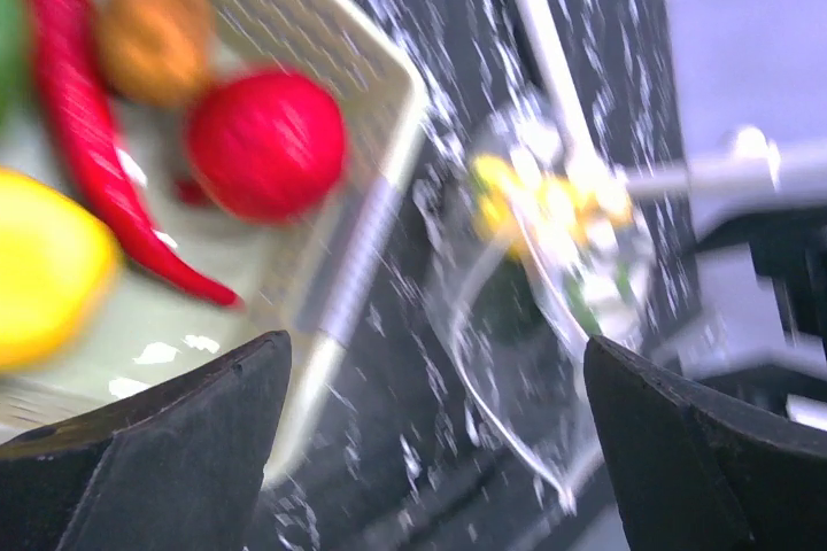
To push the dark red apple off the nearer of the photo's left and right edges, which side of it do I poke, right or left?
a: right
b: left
a

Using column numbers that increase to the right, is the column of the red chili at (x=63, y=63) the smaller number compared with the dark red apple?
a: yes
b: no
a

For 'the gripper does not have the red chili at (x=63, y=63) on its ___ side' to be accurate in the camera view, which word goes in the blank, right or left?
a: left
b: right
b

